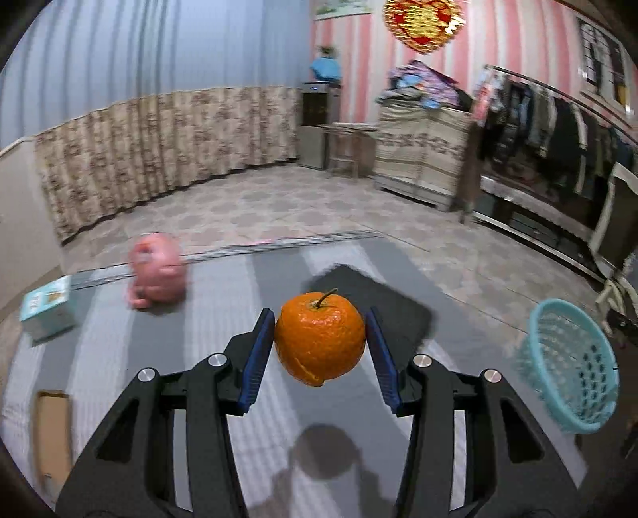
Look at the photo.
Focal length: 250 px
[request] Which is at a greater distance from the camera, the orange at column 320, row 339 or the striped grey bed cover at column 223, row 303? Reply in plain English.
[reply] Between the orange at column 320, row 339 and the striped grey bed cover at column 223, row 303, the greater distance from the camera belongs to the striped grey bed cover.
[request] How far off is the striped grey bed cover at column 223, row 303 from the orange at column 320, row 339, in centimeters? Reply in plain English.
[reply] The real-world distance between the orange at column 320, row 339 and the striped grey bed cover at column 223, row 303 is approximately 22.5 centimeters.
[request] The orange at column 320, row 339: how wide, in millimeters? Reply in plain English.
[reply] The orange at column 320, row 339 is roughly 45 millimeters across.
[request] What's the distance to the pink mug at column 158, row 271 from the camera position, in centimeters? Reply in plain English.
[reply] Measured from the camera, the pink mug at column 158, row 271 is 25.0 centimeters away.
